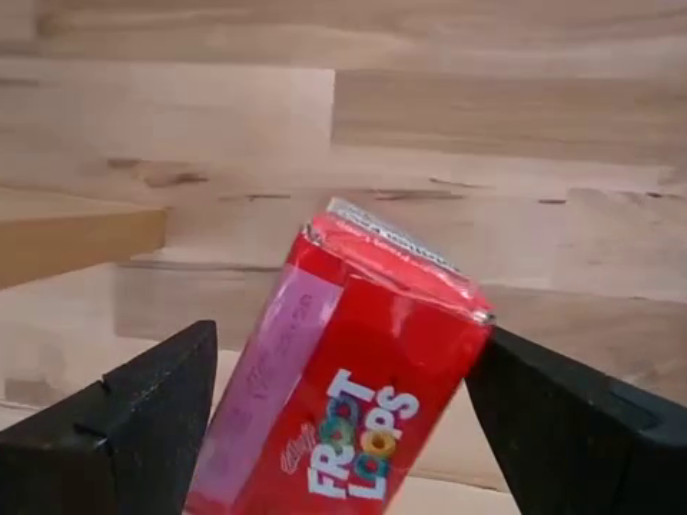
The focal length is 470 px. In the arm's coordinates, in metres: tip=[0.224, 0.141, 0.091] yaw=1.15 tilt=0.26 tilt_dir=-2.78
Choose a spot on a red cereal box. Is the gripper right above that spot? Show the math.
Red cereal box: at (368, 338)
Spot straight below the gripper: (344, 336)
Error right in the image: about 0.007 m
Error up in the image: about 0.009 m
Image right, in the arm's axes = (cos(yaw), sin(yaw)) = (cos(1.15), sin(1.15)) = (0.408, 0.913)
Image up, in the arm's axes = (-sin(yaw), cos(yaw)) = (-0.913, 0.408)
Move = error right * image right + error up * image up = 0.007 * (0.408, 0.913) + 0.009 * (-0.913, 0.408) = (-0.005, 0.010) m
Target = tip + move = (0.224, 0.141) + (-0.005, 0.010) = (0.219, 0.151) m
Distance to move = sqrt((-0.005)^2 + 0.010^2) = 0.011 m
Lined up (within 0.02 m)? 0.011 < 0.02, so yes
